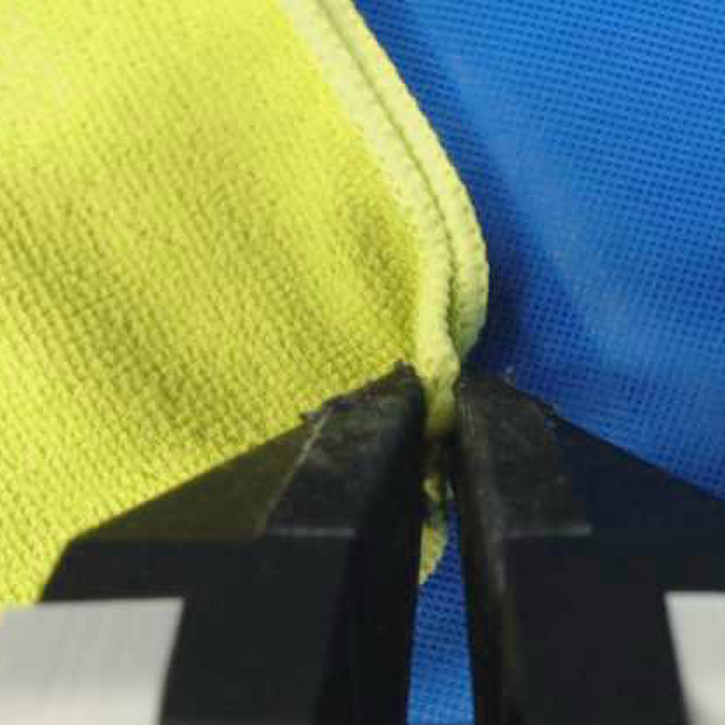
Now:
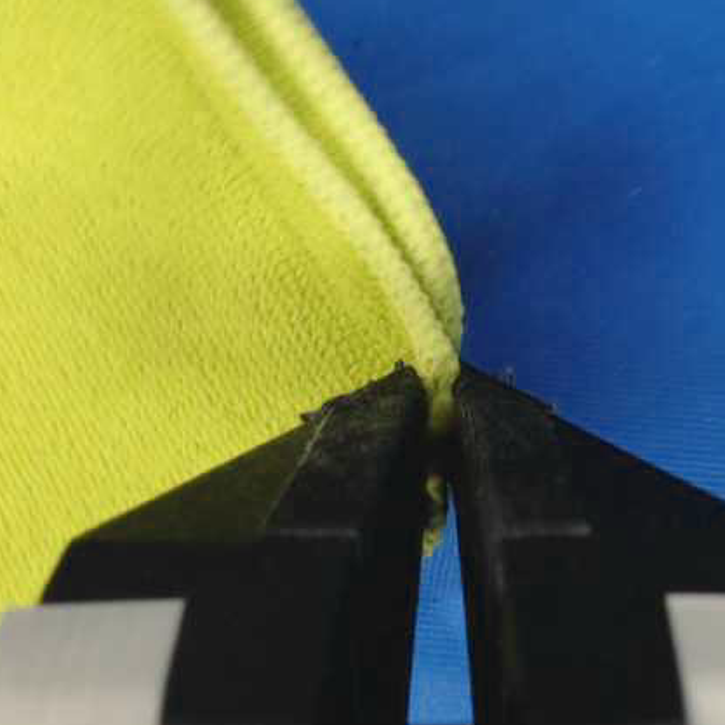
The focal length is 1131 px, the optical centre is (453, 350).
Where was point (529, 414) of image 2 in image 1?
on the gripper
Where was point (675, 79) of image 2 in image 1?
out of view
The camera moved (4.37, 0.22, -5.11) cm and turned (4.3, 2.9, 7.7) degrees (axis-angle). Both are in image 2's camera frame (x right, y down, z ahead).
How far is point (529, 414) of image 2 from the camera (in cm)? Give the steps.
In image 1: it moves with the camera, so can't triangulate
Depth: about 11.7 cm
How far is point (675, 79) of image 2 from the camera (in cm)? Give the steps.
In image 1: out of view, so can't triangulate
Depth: about 22.0 cm
